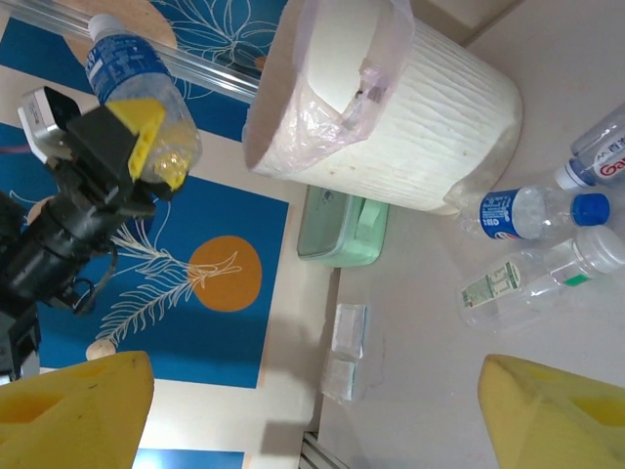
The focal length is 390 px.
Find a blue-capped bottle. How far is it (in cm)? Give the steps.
Location: (530, 212)
Endpoints: (459, 213), (609, 213)
Span in the image = 609 - 459 = 150 px
Physical span ≈ 15.0 cm
Distance = focal length * physical span / span in the image = 390 * 15.0 / 150 = 39.0 cm
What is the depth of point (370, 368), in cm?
66.0
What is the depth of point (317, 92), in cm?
36.7
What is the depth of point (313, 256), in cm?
78.5
